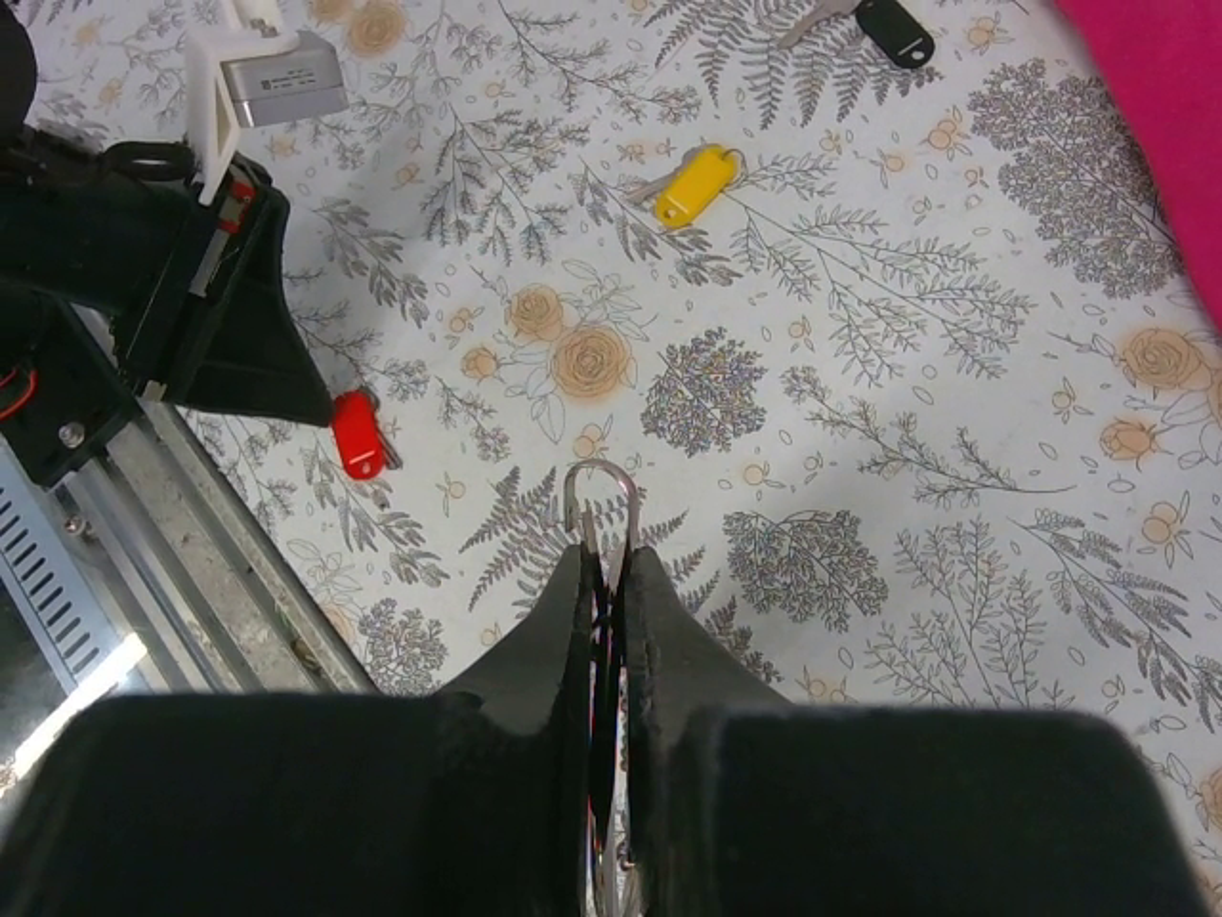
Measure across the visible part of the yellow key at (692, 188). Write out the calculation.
Real size ≈ 5.0 cm
Endpoints: (660, 221), (730, 151)
Apparent size = sqrt((730 - 660)^2 + (221 - 151)^2) = 99 px
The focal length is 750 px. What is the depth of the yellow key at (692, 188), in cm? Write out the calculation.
Distance from the camera = focal length * real size / apparent size = 750 * 5.0 / 99 = 37.9 cm
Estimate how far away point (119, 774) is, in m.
0.032
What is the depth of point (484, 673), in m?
0.084
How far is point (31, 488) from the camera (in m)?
0.421
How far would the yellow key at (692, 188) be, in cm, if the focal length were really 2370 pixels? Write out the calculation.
Distance from the camera = focal length * real size / apparent size = 2370 * 5.0 / 99 = 119.7 cm
